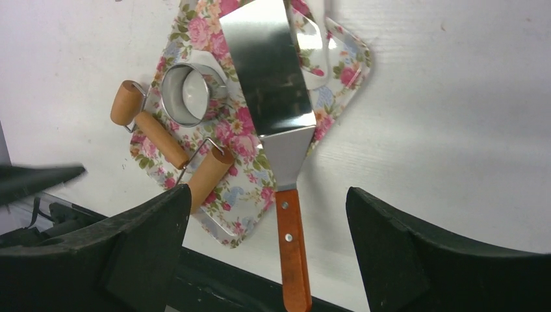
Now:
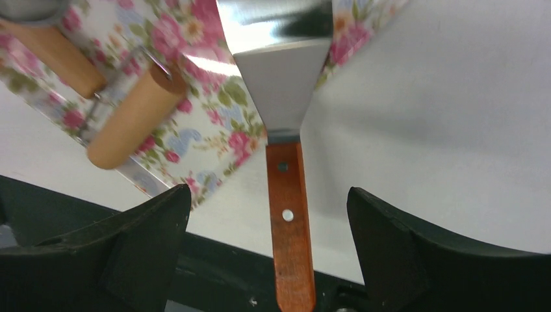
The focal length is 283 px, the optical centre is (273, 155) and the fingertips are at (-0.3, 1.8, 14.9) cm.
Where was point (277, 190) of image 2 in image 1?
[282, 220]
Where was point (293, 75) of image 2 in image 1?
[294, 147]
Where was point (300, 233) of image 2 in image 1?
[297, 250]
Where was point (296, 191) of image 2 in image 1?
[294, 221]
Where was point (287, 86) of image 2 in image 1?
[290, 154]
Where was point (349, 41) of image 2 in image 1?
[323, 125]
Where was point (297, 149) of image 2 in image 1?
[294, 193]
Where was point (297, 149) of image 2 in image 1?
[293, 193]
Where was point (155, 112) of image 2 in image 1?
[215, 176]
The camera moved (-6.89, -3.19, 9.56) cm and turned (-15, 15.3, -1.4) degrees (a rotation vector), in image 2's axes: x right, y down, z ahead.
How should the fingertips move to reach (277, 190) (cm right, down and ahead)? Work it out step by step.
In image 1: (282, 220)
Lens distortion: small
Without the rotation = (282, 220) rotated by (15, -15.3, 1.4) degrees = (205, 144)
Shift in x = 205 − 277 = -72 px
Pixels from centre = 205 − 273 = -68 px
Depth = (focal length × move right − pixels from centre × move ahead) ÷ shift = (283 × (-6.89) − (-68) × 9.56) ÷ (-72) = (-1949.87 − (-650.08)) ÷ (-72) = -1299.79 ÷ (-72) = 18.1 cm
Right of the camera = (x − centre x) × depth ÷ focal length = (277 − 273) × 18.1 ÷ 283 = 0.3 cm
Down from the camera = (y − centre y) × depth ÷ focal length = (190 − 155) × 18.1 ÷ 283 = 2.2 cm
Offset = (right, down, depth) − fingertips = (0.3, 2.2, 18.1) − (-0.3, 1.8, 14.9) = (0.6, 0.4, 3.2) cm
Is that point where the fingertips would close? no
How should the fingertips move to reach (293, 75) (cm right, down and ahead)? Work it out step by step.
In image 1: (294, 147)
Lens distortion: small
Without the rotation = (294, 147) rotated by (15, -15.3, 1.4) degrees = (218, 69)
Shift in x = 218 − 293 = -75 px
Pixels from centre = 218 − 273 = -55 px
Depth = (focal length × move right − pixels from centre × move ahead) ÷ shift = (283 × (-6.89) − (-55) × 9.56) ÷ (-75) = (-1949.87 − (-525.8)) ÷ (-75) = -1424.07 ÷ (-75) = 19.0 cm
Right of the camera = (x − centre x) × depth ÷ focal length = (293 − 273) × 19.0 ÷ 283 = 1.3 cm
Down from the camera = (y − centre y) × depth ÷ focal length = (75 − 155) × 19.0 ÷ 283 = -5.4 cm
Offset = (right, down, depth) − fingertips = (1.3, -5.4, 19.0) − (-0.3, 1.8, 14.9) = (1.6, -7.2, 4.1) cm
Is that point where the fingertips would close? no
